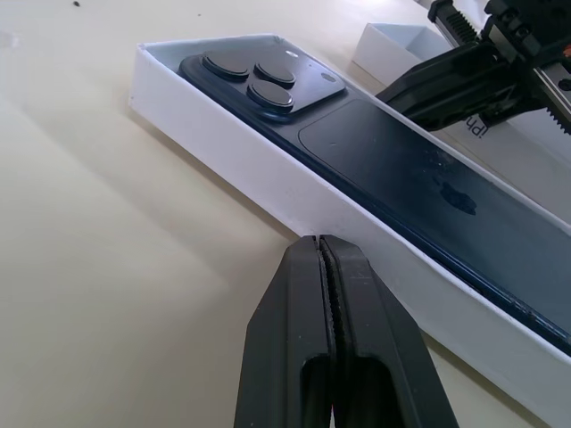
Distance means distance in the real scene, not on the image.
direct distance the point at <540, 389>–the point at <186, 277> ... 3.7 inches
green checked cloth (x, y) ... no green checked cloth in view
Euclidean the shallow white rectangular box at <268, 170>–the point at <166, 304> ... 1.8 inches
